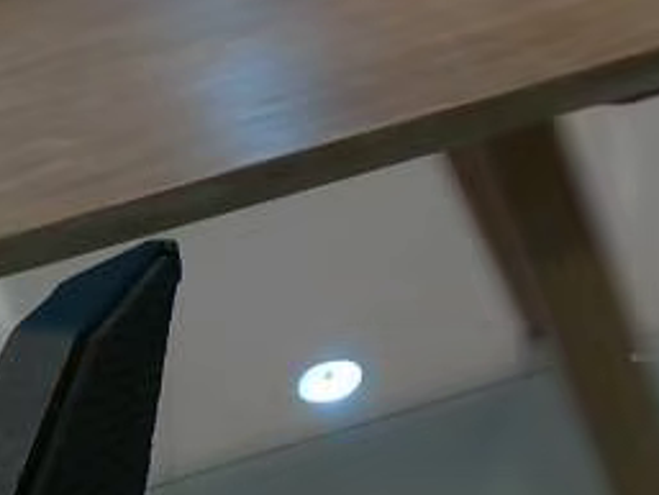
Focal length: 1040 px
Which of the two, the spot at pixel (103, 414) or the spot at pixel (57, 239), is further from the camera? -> The spot at pixel (57, 239)
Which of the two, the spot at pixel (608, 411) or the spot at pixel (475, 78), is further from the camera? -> The spot at pixel (608, 411)
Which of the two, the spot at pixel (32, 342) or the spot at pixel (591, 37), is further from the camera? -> The spot at pixel (591, 37)
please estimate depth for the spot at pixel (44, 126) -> 402 mm
